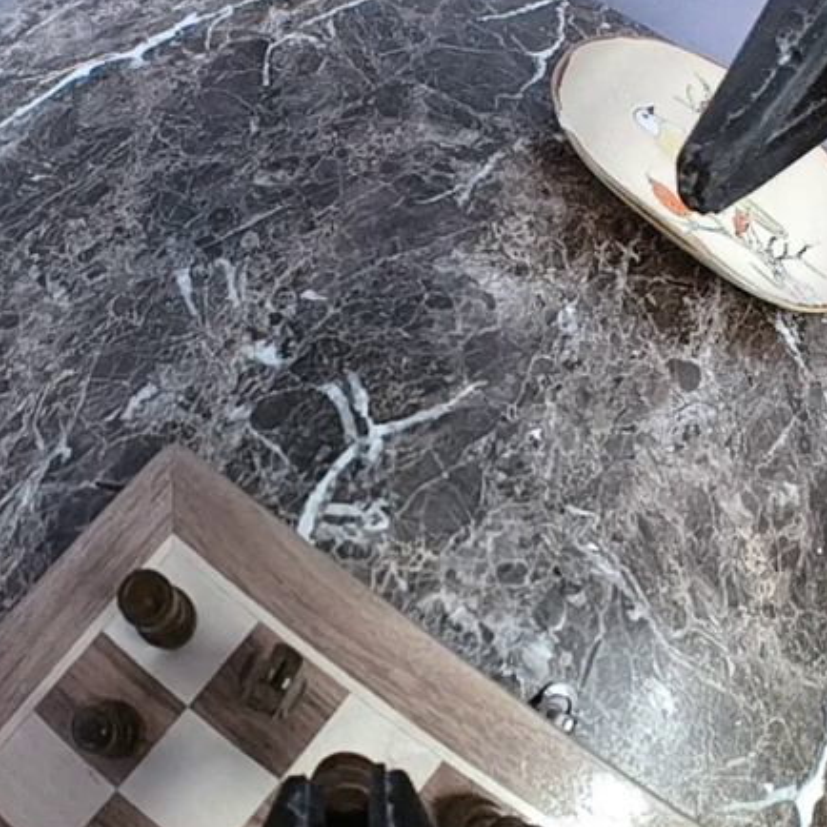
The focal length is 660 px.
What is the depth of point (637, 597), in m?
0.204
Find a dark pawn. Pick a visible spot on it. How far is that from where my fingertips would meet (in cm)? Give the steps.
Where the fingertips would meet: pixel (348, 799), depth ≈ 9.2 cm
Dark pawn: pixel (161, 610), depth ≈ 13.8 cm
Ahead = object depth − fingertip depth = 13.8 − 9.2 = 4.6 cm
Right of the fingertips ≈ -4.0 cm
Down from the fingertips ≈ -1.9 cm
Distance = √(ahead² + right² + down²) = √(4.6² + (-4.0)² + (-1.9)²) = 6.4 cm
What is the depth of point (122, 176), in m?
0.259
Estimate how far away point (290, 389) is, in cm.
22.4
